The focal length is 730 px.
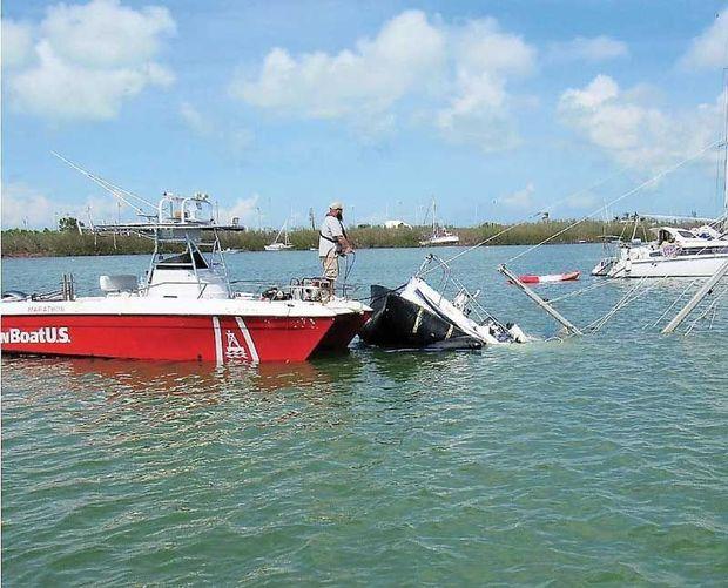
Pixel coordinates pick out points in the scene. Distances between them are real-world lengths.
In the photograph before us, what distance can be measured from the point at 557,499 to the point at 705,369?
336 inches

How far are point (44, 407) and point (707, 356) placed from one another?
14.3 m

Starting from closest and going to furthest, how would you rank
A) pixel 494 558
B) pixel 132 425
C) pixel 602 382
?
pixel 494 558
pixel 132 425
pixel 602 382

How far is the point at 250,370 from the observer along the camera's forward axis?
16016 mm

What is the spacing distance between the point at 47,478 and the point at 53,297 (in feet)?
32.3

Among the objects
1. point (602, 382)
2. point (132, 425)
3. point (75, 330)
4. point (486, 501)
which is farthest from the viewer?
point (75, 330)

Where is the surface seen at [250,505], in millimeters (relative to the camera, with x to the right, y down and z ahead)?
(-1346, 2511, 8672)

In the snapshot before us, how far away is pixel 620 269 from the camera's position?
4406 cm

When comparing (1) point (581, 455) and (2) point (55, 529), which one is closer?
(2) point (55, 529)

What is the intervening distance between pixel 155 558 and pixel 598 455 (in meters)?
5.97

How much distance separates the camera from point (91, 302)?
56.3ft

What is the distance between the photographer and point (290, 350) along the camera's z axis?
16.6 metres

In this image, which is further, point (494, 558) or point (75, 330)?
point (75, 330)

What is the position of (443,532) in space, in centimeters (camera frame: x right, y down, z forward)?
(85, 257, 787)

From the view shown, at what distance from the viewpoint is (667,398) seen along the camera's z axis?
13.1m

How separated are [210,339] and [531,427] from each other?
315 inches

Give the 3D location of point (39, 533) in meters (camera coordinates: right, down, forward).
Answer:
(-3.60, 2.65, 8.09)

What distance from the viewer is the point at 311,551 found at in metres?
7.54

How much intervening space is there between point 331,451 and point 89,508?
339 centimetres

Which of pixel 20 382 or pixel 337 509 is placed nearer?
pixel 337 509

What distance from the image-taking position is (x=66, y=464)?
10289mm

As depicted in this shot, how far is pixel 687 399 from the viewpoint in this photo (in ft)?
42.7

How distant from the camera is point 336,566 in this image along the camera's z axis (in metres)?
7.21
